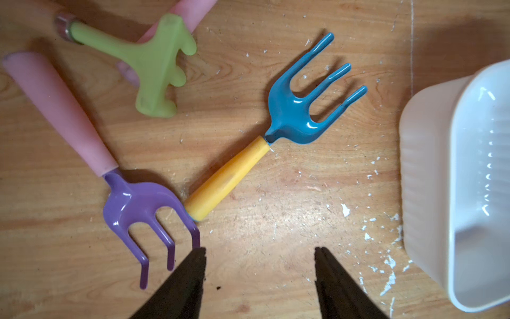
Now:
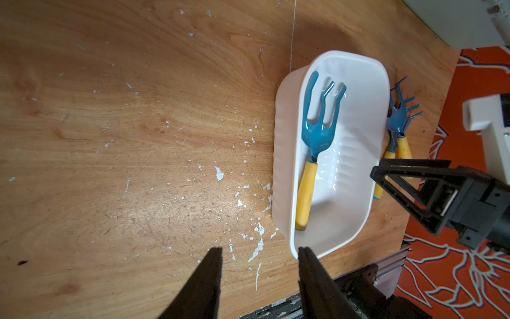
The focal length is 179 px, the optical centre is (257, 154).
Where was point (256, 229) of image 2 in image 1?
[387, 261]
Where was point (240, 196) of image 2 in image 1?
[367, 229]
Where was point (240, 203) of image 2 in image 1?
[367, 236]
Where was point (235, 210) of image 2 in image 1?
[363, 244]
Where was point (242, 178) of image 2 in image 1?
[368, 211]
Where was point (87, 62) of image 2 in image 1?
[245, 141]
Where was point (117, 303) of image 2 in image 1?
out of view
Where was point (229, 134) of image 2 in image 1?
[352, 171]
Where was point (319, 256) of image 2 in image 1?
[488, 304]
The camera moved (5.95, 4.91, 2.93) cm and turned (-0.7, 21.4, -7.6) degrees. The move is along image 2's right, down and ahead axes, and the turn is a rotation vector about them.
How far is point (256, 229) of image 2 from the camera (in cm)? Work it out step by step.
Same point in image 1: (387, 261)
Lens distortion: small, but non-square pixels can throw off triangulation
Depth: about 27.0 cm
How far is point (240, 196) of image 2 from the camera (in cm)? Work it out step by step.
Same point in image 1: (367, 229)
Lens distortion: small
With the camera's turn undone = (367, 229) rotated by (0.7, -21.4, 7.6) degrees = (280, 225)
Parallax in x = 280 - 240 = 40 px
Pixels from centre = 280 - 257 = 23 px
Depth = (focal length * move right - pixels from centre * move ahead) / parallax = (179 * 5.95 - 23 * 2.93) / 40 = (1065.05 - 67.39) / 40 = 997.66 / 40 = 24.9 cm
